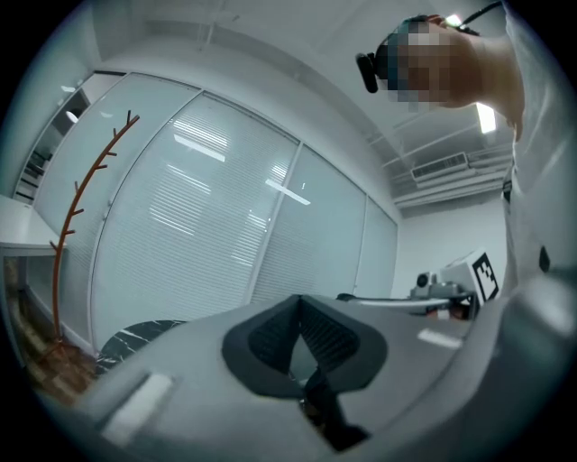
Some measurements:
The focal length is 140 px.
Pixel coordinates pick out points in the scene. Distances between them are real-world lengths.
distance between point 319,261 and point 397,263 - 6.6 feet
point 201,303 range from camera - 2.7 feet
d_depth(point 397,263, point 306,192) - 2.9 feet
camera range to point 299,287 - 4.0 feet
